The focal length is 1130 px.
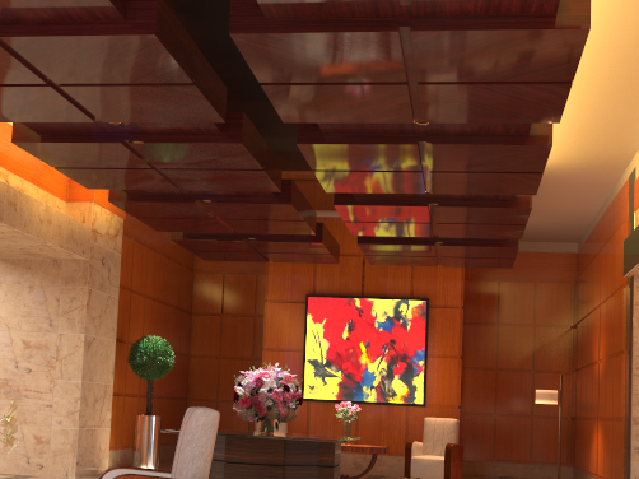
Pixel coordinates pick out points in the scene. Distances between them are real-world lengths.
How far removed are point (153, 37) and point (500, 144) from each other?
3619mm

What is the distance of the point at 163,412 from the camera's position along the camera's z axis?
19150 millimetres

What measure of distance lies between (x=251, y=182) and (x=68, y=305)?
12.5ft

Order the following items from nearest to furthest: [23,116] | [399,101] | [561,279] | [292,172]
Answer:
[399,101], [23,116], [292,172], [561,279]

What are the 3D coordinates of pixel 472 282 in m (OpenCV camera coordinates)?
(2.74, 0.77, 20.46)

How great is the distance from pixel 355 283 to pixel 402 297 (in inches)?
31.4

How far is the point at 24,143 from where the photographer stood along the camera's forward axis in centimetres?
1026

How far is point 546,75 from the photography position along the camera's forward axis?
7.72 metres

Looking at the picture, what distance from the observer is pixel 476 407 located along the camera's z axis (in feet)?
66.0

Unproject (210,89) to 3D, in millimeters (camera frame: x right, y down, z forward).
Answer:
(-840, -1148, 8704)

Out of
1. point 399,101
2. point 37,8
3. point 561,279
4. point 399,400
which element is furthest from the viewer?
point 561,279

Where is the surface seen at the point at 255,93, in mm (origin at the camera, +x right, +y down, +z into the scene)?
(-662, -1486, 11589)

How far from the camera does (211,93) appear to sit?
28.7 feet

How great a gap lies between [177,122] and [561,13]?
3925 mm

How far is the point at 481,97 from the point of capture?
27.2ft

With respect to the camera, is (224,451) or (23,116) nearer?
(23,116)

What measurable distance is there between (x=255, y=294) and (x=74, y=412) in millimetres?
7317

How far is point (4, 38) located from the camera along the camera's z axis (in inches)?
287

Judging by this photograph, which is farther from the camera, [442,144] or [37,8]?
[442,144]

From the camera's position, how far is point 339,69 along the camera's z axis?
25.3ft

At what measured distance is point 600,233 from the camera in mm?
16853

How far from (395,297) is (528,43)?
11440 millimetres

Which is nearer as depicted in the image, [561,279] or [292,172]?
[292,172]
